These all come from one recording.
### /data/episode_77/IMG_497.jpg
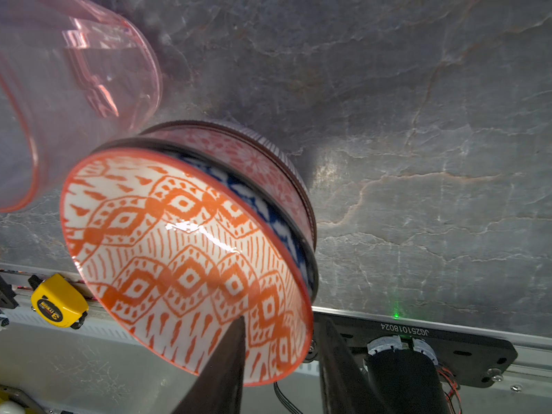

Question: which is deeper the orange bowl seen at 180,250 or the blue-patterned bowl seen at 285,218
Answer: The orange bowl.

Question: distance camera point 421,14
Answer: ~109mm.

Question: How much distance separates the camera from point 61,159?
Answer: ~89mm.

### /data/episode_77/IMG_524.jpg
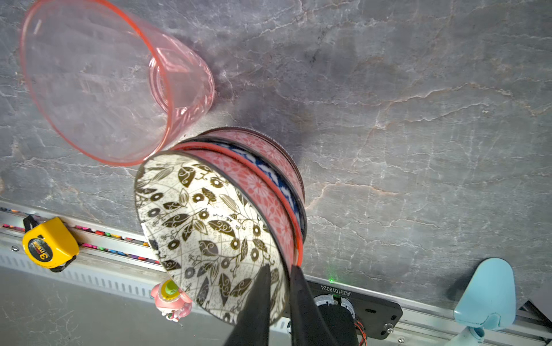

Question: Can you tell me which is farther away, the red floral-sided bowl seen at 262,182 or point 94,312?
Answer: Point 94,312.

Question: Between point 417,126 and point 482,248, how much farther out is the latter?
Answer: ~45mm.

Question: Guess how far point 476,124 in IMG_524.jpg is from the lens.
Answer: ~181mm.

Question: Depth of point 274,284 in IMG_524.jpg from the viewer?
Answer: ~106mm.

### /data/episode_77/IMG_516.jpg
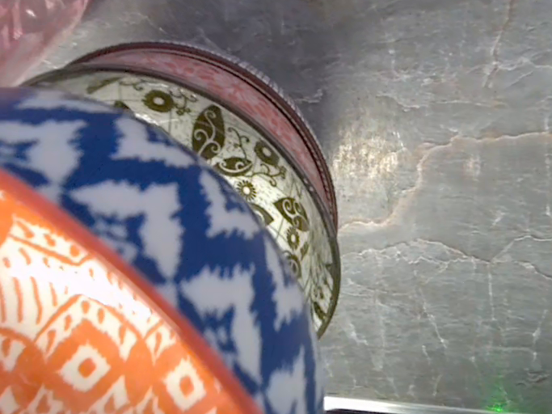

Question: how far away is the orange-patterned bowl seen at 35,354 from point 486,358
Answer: ~208mm.

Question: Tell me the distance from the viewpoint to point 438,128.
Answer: ~219mm.

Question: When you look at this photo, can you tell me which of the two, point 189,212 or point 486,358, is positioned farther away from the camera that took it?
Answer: Point 486,358.

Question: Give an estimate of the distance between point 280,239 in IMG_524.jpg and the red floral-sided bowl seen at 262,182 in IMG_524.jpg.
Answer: ~28mm.

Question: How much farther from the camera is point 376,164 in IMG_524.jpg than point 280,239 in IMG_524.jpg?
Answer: ~113mm.

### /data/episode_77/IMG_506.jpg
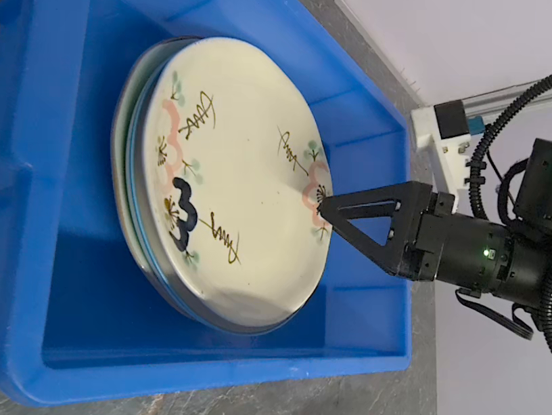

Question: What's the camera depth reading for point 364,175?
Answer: ~498mm.

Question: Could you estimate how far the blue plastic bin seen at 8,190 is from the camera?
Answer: ~193mm.

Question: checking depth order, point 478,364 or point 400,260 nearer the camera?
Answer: Point 400,260.

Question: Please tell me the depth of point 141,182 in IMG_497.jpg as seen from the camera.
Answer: ~116mm.

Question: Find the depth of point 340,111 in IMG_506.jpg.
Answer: ~457mm.

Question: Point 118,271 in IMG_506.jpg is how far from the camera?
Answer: ~302mm.

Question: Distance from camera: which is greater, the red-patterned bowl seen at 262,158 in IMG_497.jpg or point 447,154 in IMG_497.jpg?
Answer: Point 447,154 in IMG_497.jpg.

